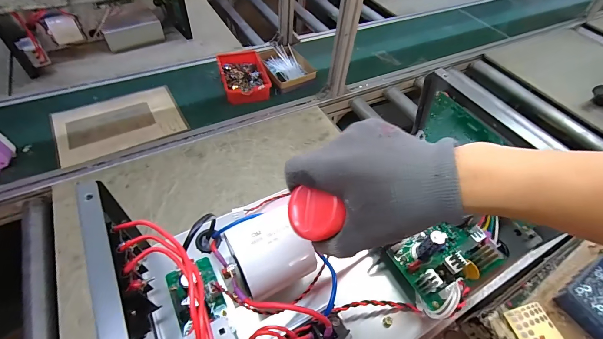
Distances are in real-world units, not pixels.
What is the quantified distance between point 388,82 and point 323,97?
25.7 centimetres

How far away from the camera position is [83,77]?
0.939m

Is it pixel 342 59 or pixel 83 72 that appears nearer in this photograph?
pixel 342 59

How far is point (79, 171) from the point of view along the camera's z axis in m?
0.690

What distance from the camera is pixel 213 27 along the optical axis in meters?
1.108

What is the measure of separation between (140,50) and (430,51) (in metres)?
1.155

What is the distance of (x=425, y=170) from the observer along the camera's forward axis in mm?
185

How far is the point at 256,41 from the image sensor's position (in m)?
1.165

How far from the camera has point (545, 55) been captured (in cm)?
124.1

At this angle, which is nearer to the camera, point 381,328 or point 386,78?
point 381,328

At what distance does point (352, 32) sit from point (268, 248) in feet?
2.259

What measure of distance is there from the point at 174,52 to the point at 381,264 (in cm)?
106.1

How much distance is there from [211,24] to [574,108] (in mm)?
1354

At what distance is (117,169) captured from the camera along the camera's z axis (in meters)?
0.720

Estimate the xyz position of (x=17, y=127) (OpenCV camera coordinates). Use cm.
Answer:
(-70.0, -10.4, 72.9)

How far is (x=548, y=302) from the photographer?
567mm

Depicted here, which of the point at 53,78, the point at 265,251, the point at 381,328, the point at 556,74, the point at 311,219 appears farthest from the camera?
the point at 556,74

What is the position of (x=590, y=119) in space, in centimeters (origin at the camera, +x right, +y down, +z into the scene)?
(101.0, -17.4, 103.3)

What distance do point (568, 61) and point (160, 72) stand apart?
5.191ft

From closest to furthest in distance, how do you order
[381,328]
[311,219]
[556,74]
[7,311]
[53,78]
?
1. [311,219]
2. [381,328]
3. [7,311]
4. [53,78]
5. [556,74]

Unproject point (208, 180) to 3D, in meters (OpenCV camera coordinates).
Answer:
(-0.222, 0.025, 0.704)

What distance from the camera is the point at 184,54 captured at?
1.081 metres

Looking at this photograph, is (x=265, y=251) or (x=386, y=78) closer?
(x=265, y=251)
